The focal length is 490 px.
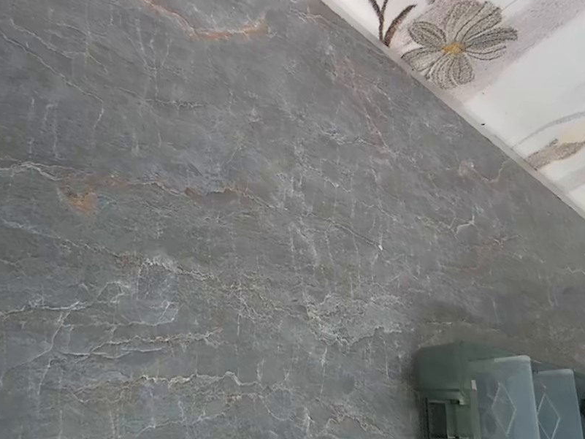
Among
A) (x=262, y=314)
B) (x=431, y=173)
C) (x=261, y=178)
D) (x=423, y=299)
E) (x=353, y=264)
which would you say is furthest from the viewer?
(x=431, y=173)

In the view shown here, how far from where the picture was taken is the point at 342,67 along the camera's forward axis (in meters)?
0.437

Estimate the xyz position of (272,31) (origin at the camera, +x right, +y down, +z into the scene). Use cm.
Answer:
(-1.7, -14.1, 39.3)

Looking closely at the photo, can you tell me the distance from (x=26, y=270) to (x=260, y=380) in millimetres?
148

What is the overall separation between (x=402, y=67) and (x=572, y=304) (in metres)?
0.319

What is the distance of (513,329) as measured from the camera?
495 millimetres

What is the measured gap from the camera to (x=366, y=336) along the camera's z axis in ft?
1.206

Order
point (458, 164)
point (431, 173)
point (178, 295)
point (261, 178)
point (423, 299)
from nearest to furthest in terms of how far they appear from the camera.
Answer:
point (178, 295) < point (261, 178) < point (423, 299) < point (431, 173) < point (458, 164)

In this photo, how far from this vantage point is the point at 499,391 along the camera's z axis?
0.385 metres

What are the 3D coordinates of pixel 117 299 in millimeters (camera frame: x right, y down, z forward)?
(-95, 41, 255)

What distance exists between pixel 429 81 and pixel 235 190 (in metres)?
0.331

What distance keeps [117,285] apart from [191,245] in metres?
0.052

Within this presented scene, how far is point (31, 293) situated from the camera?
0.748 ft

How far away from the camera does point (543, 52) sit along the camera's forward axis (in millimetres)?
531

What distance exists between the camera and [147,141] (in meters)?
0.293

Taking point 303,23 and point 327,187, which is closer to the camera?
point 327,187

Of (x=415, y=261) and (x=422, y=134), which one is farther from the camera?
(x=422, y=134)

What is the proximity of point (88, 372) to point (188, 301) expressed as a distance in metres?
0.068

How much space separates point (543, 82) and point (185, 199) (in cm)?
44.1

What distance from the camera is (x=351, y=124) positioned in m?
0.424

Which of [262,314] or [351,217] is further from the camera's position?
[351,217]

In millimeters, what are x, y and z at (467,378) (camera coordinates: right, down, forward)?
(119, 103, 356)

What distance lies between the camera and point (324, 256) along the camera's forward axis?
14.27 inches
